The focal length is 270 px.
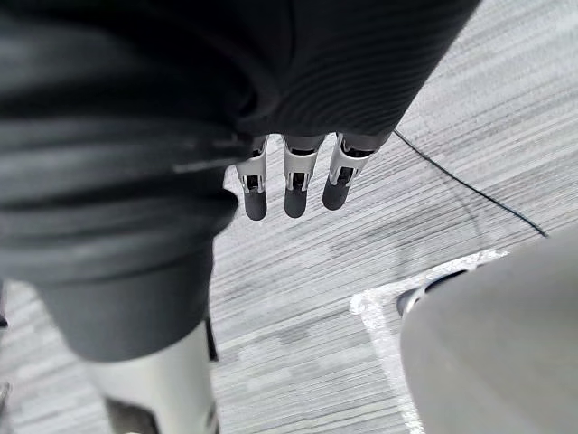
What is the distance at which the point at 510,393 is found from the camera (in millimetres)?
114

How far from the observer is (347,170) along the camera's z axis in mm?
134

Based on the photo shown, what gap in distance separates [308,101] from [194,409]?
0.281 feet

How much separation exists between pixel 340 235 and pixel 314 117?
52.9 centimetres

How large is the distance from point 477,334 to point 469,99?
0.558m

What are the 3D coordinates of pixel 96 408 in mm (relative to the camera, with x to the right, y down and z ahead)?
(-536, 523, 786)

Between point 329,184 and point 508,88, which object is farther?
point 508,88

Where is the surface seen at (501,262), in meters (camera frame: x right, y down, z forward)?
(0.152, 0.024, 0.188)

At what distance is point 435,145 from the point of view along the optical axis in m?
0.540

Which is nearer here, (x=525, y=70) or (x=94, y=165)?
(x=94, y=165)

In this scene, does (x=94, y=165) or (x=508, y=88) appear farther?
(x=508, y=88)

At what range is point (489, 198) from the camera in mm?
499

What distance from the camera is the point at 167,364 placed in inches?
2.64

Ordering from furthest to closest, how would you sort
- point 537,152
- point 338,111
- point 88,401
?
point 88,401, point 537,152, point 338,111

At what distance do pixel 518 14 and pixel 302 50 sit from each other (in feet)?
2.480

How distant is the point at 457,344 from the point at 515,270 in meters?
0.059

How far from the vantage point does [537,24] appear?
0.500 metres

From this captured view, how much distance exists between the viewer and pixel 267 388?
23.62 inches

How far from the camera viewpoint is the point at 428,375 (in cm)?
16.2

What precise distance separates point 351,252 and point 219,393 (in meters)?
0.451

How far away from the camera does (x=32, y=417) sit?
2.911 ft

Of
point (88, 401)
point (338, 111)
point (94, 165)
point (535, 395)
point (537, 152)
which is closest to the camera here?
point (94, 165)

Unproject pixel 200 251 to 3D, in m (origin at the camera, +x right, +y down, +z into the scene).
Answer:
(-0.018, 0.006, 0.063)
